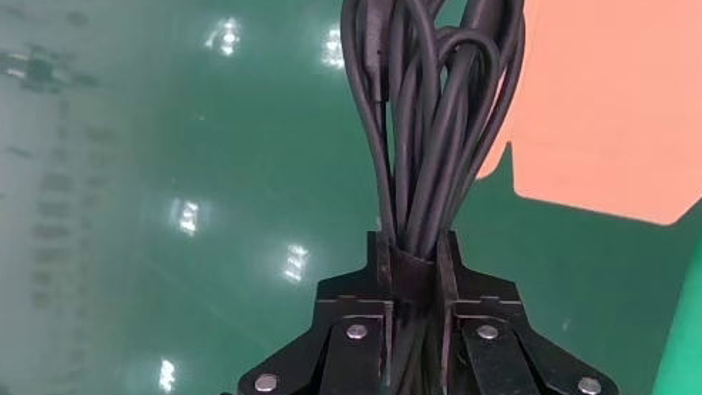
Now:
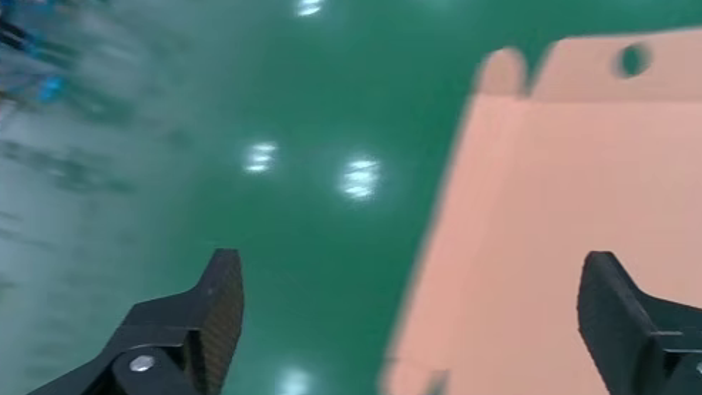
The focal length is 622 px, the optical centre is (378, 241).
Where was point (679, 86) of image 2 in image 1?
out of view
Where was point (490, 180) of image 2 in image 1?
out of view
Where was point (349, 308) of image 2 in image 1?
hidden
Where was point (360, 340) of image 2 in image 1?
hidden
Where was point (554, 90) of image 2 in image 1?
out of view
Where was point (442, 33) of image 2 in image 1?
out of view
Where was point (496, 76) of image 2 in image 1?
out of view
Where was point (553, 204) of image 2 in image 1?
out of view
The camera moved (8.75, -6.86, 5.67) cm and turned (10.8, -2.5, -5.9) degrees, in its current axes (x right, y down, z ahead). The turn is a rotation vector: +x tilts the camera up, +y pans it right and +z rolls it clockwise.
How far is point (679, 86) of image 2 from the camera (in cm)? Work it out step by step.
Same point in image 1: out of view, so can't triangulate
Depth ≈ 42.8 cm
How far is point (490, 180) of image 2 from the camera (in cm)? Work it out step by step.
Same point in image 1: out of view, so can't triangulate
Depth ≈ 50.8 cm
